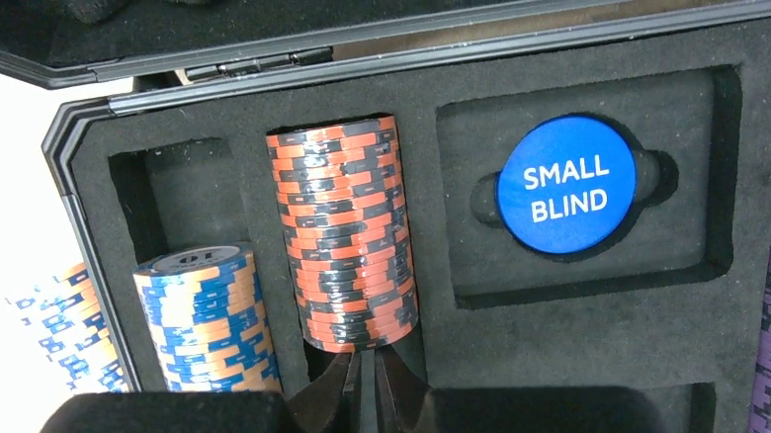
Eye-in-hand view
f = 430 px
(1) In which direction and by how much should the end effector translate sideways to align with the blue disc at (568, 177) in mm? A rough figure will do. Use signs: + is right.
Solution: 71
(2) In which direction and by how much should the end effector translate sideways to align with the case at (636, 316) in mm? A rough figure will do. Use signs: + is right.
Solution: 92
(3) How far forward is the case at (636, 316), measured from the fingertips along where the gripper points in mm? A rough figure will do.
Solution: 5
